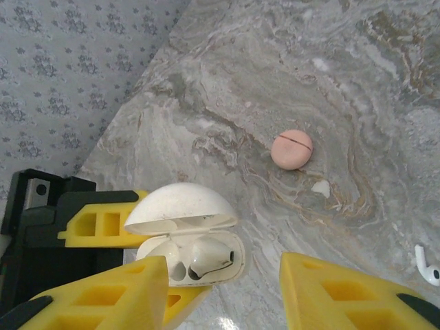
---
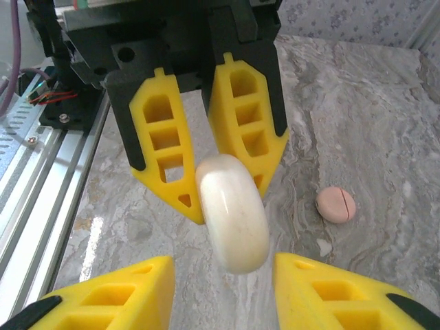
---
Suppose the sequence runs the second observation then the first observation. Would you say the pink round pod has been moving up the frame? Yes
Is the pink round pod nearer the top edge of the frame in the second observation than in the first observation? No
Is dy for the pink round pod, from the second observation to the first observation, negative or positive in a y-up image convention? Positive
